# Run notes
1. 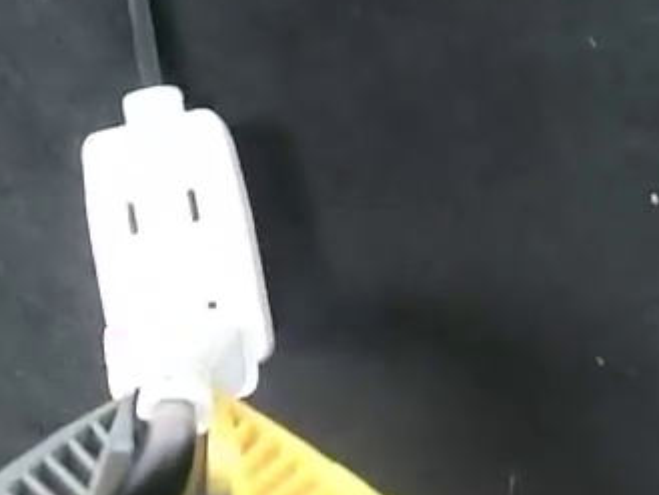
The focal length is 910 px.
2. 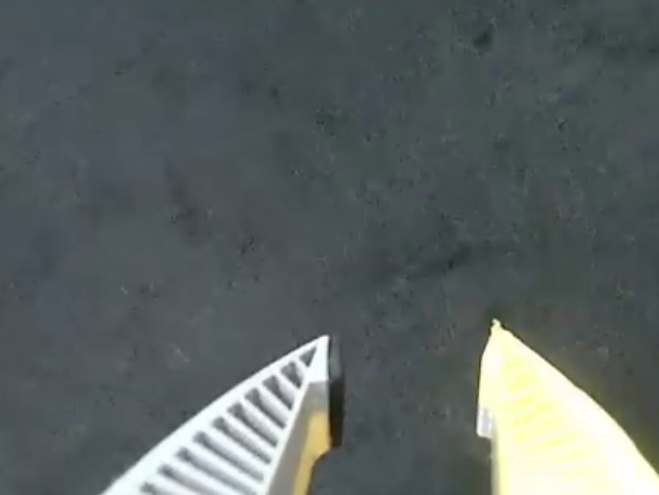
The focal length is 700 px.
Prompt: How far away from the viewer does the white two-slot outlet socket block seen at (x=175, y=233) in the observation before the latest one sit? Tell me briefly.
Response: Somewhere near 15.9 cm.

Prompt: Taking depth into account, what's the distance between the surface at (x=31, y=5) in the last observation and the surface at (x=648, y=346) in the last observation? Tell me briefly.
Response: 21.5 cm or so.

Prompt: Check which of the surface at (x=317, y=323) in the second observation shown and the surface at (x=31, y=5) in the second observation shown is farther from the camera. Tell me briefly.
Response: The surface at (x=31, y=5) in the second observation shown.

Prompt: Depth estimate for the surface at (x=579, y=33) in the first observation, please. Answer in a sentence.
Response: That's 19.5 cm.

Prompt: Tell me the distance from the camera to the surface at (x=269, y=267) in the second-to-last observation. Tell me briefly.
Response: 19.3 cm.

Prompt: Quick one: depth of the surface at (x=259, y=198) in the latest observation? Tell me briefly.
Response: Approximately 19.7 cm.

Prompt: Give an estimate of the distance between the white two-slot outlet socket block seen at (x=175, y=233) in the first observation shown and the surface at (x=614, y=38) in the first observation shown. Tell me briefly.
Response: Straight line: 9.9 cm.

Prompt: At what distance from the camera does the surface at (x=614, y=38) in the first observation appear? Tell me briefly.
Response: 19.5 cm from the camera.

